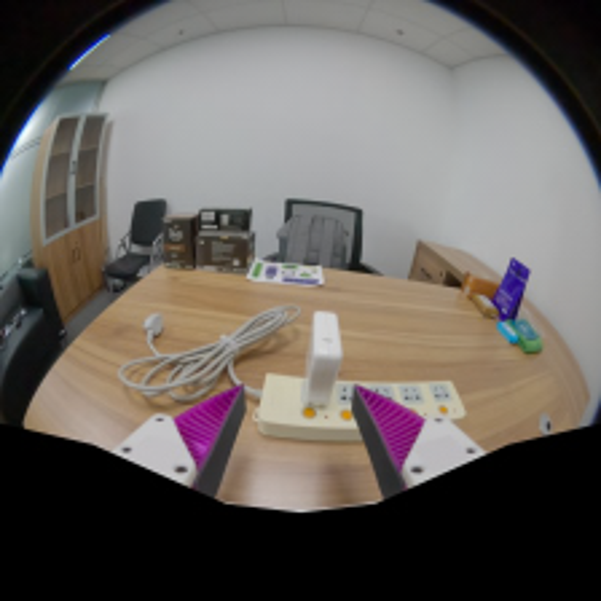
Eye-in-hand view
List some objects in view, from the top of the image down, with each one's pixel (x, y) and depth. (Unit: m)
black office chair: [350, 218]; 1.155 m
brown cardboard box: [181, 232]; 0.531 m
gray backpack: [320, 240]; 1.035 m
black office chair: [140, 248]; 1.704 m
brown cardboard box: [215, 250]; 0.559 m
white power adapter: [154, 325]; 0.332 m
white power adapter: [323, 360]; 0.204 m
white power strip: [280, 411]; 0.225 m
white power strip: [156, 444]; 0.066 m

